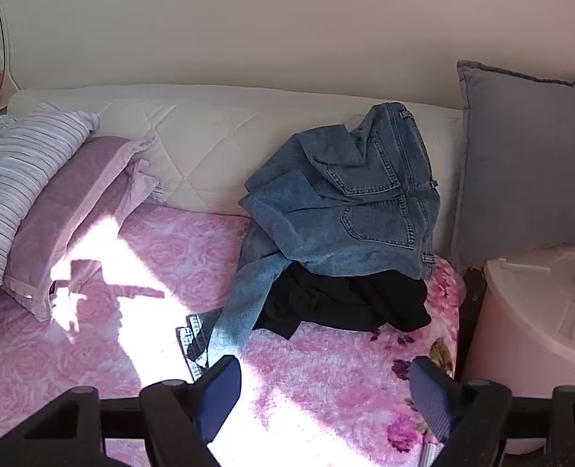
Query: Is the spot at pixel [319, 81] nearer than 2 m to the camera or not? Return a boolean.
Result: True
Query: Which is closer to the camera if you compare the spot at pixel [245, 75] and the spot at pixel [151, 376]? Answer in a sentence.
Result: The spot at pixel [151, 376] is the nearer one.
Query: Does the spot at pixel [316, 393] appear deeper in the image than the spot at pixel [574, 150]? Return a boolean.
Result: False
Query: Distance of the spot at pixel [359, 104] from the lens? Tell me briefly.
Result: Roughly 0.884 m from the viewpoint.
